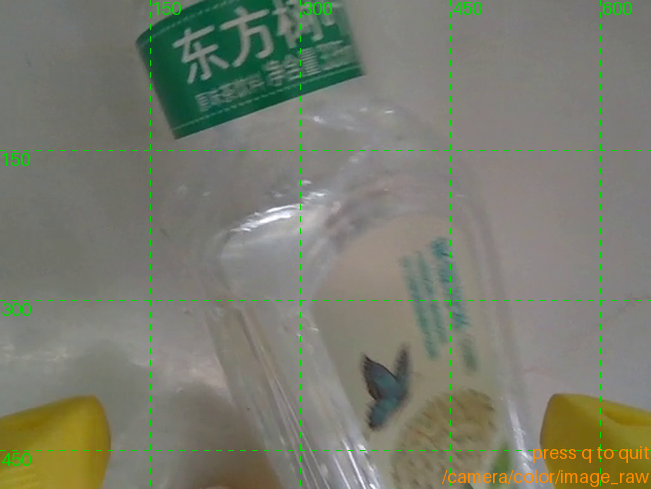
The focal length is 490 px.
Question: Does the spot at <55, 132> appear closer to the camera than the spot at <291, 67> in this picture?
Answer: no

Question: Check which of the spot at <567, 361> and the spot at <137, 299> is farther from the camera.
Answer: spot at <567, 361>

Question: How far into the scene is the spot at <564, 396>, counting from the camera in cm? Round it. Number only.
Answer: 9

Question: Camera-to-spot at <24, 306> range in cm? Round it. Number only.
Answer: 12

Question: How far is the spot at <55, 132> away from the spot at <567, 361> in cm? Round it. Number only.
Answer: 19

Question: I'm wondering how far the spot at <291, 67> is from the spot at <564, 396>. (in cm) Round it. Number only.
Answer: 8

